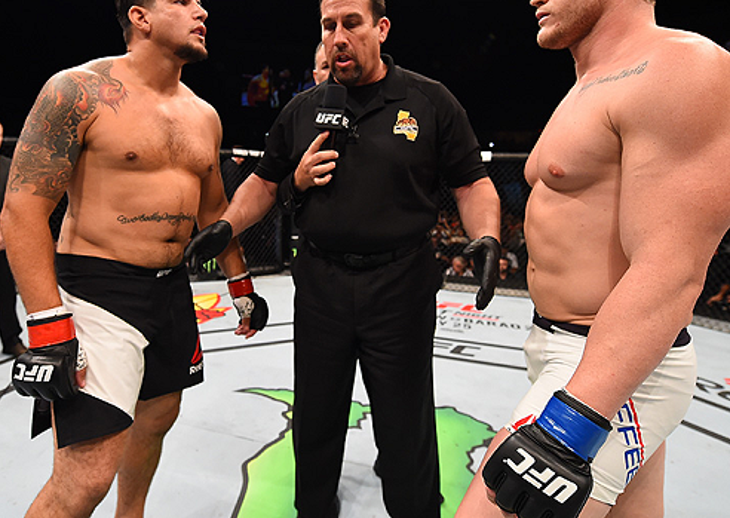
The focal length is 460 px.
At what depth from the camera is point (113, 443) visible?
4.25 ft

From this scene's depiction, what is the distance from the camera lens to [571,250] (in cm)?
97

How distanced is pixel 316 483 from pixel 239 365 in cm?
174

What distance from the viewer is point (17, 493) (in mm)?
1901

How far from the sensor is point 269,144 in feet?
5.73

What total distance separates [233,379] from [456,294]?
3.18m

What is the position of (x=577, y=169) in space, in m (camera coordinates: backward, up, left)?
(-0.92, 0.18, -0.43)

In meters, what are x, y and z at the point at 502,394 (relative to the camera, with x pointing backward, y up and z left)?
(-2.85, -0.82, -0.84)

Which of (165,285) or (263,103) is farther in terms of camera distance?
(263,103)

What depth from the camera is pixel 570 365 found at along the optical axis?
3.08 ft

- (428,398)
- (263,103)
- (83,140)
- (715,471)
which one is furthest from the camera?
(263,103)

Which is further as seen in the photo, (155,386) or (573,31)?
(155,386)

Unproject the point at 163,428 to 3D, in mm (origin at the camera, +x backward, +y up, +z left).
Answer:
(-1618, -573, 684)

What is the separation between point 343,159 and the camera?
1.50 m

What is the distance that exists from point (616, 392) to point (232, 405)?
7.57 feet

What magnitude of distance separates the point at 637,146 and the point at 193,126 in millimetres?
1307

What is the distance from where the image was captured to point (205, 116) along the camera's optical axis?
163cm

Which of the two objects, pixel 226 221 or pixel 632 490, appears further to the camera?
pixel 226 221

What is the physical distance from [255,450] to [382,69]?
5.85 ft

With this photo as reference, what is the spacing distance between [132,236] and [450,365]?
2.43 m

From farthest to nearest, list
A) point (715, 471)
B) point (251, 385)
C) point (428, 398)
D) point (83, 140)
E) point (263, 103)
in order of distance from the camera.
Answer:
point (263, 103), point (251, 385), point (715, 471), point (428, 398), point (83, 140)

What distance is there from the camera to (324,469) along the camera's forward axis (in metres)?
1.61

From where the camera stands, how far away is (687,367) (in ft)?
3.06
